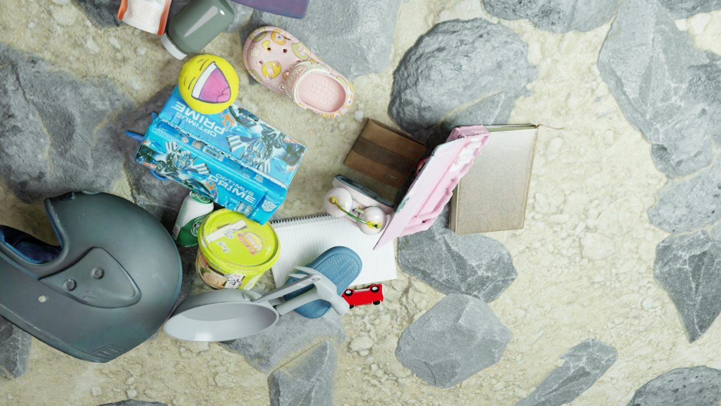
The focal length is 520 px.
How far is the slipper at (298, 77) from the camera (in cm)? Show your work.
Opposite edges: (245, 40), (351, 103)
True size parallel to the image plane ≈ 19.6 cm
Apparent size = √((351 - 245)² + (103 - 40)²) = 123 px
Depth = focal length × true size / apparent size = 520 × 19.6 / 123 = 82.9 cm
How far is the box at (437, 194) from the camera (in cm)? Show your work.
Opposite edges: (457, 127), (375, 250)
True size parallel to the image plane ≈ 24.9 cm
Apparent size = √((457 - 375)² + (250 - 127)²) = 148 px
Depth = focal length × true size / apparent size = 520 × 24.9 / 148 = 87.5 cm
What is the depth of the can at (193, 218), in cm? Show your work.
Opposite edges: (202, 195), (179, 245)
True size parallel to the image plane ≈ 10.0 cm
Apparent size = √((202 - 179)² + (245 - 195)²) = 55 px
Depth = focal length × true size / apparent size = 520 × 10.0 / 55 = 94.5 cm
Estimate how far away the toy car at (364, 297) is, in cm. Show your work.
Opposite edges: (341, 295), (382, 289)
True size parallel to the image plane ≈ 8.7 cm
Apparent size = √((382 - 341)² + (295 - 289)²) = 41 px
Depth = focal length × true size / apparent size = 520 × 8.7 / 41 = 110.3 cm
